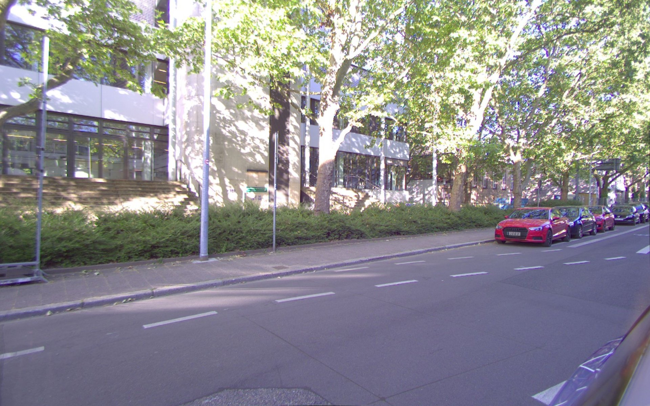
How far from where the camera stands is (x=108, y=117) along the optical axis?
17.8m

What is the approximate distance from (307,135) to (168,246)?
48.5 feet

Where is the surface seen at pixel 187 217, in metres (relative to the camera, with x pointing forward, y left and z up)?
(9.20, 3.65, -0.48)

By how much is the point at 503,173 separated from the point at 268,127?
39222 mm

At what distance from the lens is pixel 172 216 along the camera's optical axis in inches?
360

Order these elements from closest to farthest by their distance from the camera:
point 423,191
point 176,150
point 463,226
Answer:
1. point 463,226
2. point 176,150
3. point 423,191

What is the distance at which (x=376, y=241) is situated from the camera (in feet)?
38.6

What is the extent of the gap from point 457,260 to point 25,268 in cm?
927

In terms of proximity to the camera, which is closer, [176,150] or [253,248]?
[253,248]

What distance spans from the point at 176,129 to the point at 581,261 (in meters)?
17.5

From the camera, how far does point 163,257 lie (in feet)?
24.9

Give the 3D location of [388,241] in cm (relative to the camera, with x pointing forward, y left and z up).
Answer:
(1177, -238, -143)

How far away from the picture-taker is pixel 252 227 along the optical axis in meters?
9.44

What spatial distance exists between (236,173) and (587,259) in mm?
14470

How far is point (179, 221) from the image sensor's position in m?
8.64

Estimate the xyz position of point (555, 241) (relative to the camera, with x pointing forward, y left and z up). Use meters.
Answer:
(13.41, -9.36, -1.61)

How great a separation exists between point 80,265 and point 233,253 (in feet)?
10.5

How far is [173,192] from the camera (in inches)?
597

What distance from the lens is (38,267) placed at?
5932mm

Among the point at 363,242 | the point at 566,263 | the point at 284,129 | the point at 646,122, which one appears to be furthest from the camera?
the point at 646,122

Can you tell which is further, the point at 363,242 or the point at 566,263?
the point at 363,242

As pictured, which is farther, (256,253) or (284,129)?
(284,129)

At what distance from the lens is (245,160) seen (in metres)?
17.6
